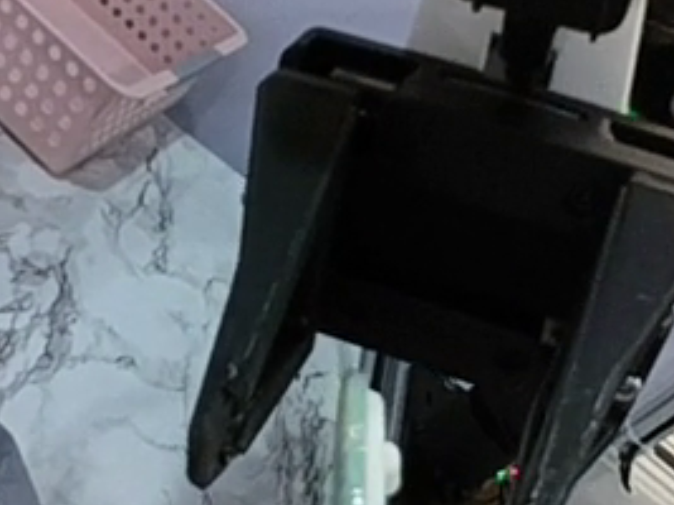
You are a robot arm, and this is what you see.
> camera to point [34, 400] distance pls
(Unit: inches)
16.1 in
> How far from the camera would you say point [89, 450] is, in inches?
16.2 in
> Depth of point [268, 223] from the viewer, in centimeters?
15.1 cm
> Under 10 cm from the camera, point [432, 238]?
No
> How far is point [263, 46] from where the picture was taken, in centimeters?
69.5 cm
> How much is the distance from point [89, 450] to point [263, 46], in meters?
0.395 m
